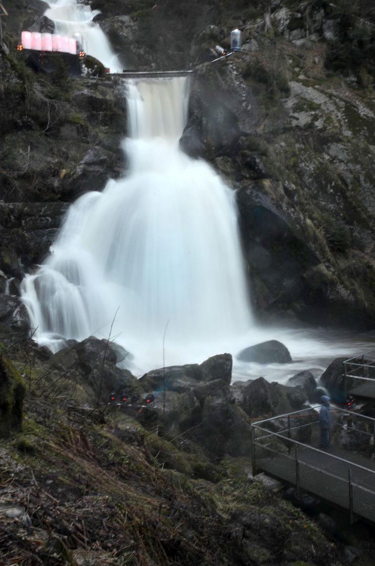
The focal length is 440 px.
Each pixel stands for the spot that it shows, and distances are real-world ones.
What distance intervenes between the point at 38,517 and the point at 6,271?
1226 centimetres

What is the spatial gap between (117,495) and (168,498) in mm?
677

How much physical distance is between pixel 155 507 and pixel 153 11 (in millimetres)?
35952

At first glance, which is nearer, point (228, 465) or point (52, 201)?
point (228, 465)

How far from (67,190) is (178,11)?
22455 millimetres

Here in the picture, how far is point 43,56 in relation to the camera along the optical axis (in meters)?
20.6

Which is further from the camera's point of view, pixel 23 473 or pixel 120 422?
pixel 120 422

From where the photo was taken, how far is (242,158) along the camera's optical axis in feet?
65.0

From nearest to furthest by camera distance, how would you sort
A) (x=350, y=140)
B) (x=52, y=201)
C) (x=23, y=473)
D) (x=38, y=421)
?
(x=23, y=473) < (x=38, y=421) < (x=52, y=201) < (x=350, y=140)

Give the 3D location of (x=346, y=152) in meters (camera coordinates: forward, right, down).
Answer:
(20.70, 7.51, -6.16)

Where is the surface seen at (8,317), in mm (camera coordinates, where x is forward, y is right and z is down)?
(11289, -4625, 886)

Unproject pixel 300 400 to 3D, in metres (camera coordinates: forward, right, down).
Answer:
(9.78, 2.53, 2.62)

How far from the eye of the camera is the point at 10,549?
7.27ft

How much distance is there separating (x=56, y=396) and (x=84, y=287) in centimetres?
921

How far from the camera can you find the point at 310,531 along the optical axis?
5473 mm

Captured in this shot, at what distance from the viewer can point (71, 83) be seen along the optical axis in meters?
20.7

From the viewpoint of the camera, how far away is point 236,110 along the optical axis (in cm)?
2139

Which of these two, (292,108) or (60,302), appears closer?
(60,302)

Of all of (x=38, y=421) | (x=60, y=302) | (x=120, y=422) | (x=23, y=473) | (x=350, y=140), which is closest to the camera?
(x=23, y=473)

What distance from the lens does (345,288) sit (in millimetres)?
17422

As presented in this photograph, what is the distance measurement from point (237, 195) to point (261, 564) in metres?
15.2

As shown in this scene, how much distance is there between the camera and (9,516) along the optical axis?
2430 millimetres

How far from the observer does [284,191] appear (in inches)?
727
